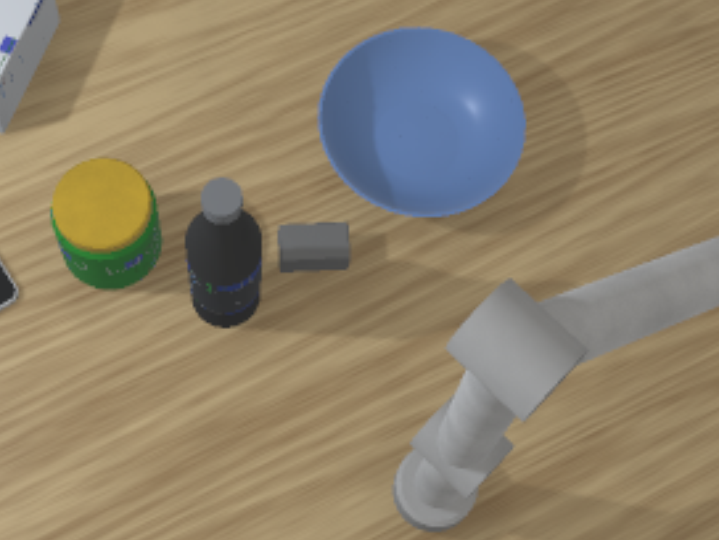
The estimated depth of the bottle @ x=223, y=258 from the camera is 111 centimetres.
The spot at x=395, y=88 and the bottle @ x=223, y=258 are 31 centimetres apart.
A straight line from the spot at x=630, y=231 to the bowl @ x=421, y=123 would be 22 centimetres long.
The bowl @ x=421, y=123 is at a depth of 133 centimetres.
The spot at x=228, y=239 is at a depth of 109 centimetres.
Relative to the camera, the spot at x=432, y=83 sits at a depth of 133 centimetres.
